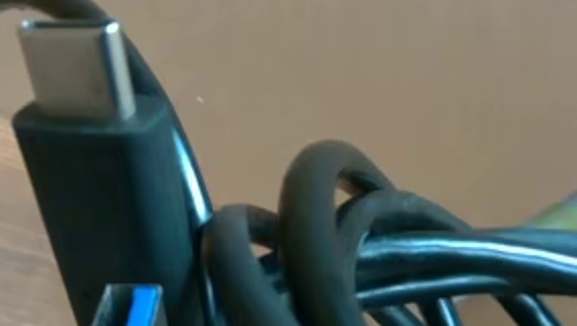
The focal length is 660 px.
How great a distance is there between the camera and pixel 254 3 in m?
0.582

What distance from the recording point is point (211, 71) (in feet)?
2.028

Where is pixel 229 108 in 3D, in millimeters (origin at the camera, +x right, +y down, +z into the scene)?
(-60, -52, 654)

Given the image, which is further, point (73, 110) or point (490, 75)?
point (490, 75)

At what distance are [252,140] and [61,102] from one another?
0.608 m

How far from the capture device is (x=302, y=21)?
608 millimetres

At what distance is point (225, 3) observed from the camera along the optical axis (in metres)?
0.575

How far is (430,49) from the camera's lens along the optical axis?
2.174 ft

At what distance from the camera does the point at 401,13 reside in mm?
628

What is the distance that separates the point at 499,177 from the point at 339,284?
780 mm

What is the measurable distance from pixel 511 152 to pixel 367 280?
0.731 m

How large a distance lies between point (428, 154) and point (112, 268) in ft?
2.307

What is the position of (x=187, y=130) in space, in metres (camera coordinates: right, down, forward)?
(-0.102, -0.032, 0.658)

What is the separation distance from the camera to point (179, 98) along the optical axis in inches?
24.83

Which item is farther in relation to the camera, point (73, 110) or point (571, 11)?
point (571, 11)

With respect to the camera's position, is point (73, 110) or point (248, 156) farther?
point (248, 156)

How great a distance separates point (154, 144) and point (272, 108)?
23.07 inches

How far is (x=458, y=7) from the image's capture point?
0.638 m

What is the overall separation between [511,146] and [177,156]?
74.6 cm

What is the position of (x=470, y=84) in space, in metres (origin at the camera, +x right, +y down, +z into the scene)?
(0.177, -0.076, 0.707)

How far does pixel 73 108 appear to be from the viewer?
8.3 centimetres
